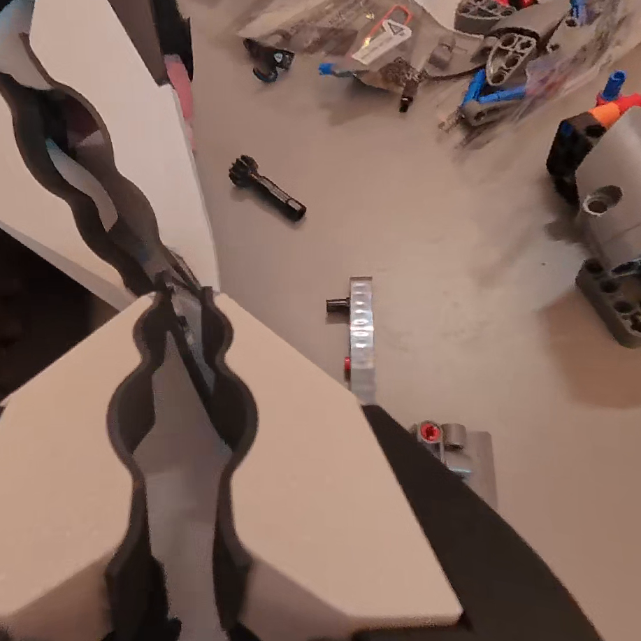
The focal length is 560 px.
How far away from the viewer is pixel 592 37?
0.230 m

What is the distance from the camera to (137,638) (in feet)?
0.528

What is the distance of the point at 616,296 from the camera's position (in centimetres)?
20.6

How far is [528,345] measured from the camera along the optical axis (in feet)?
0.683

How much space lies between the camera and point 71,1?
14.4cm

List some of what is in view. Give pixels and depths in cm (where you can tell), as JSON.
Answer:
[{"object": "black beam", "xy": [200, 363]}, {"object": "grey beam", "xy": [359, 333], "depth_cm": 20.8}, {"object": "grey table", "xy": [542, 505], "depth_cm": 18.1}, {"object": "black axle gear", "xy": [265, 188], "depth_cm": 24.8}]

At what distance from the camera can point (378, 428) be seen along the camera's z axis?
0.310ft

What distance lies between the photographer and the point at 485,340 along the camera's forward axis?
0.210 metres

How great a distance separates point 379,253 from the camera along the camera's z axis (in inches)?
9.17
